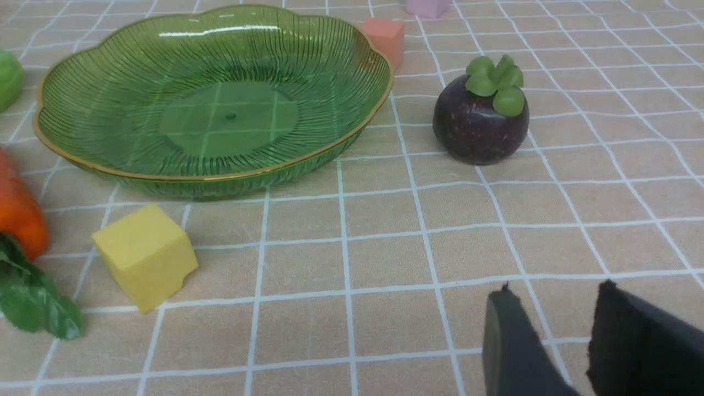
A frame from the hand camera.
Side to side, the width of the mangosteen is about 0.066 metres.
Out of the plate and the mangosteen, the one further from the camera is the plate.
